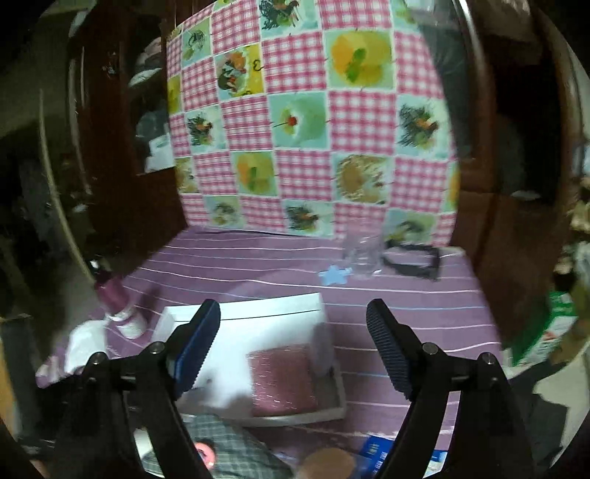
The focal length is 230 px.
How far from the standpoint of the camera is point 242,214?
0.613m

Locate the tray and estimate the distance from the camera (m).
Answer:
(273, 304), 0.351 m

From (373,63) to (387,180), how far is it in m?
0.234

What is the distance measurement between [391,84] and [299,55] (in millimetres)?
174

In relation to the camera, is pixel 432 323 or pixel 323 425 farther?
pixel 432 323

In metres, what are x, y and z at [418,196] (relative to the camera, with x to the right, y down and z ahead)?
(0.264, -0.098, 0.417)

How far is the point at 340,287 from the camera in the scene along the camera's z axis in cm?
41.0

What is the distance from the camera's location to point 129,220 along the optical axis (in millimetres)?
861

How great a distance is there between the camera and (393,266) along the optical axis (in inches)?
16.62

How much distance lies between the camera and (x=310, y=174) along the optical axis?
1.532 ft

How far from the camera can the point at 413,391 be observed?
0.055 metres

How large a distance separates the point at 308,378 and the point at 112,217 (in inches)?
48.12

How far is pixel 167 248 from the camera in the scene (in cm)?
63.5

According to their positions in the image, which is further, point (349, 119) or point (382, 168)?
point (382, 168)

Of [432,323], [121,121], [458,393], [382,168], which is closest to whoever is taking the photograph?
[458,393]

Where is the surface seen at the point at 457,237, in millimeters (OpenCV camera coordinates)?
(411, -13, 454)

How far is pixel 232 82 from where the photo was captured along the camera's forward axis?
1.255 ft

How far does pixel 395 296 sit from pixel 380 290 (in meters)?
0.031

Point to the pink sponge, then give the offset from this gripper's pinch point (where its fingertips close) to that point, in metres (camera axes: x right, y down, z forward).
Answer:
(282,381), offset (-0.013, 0.134, 0.111)
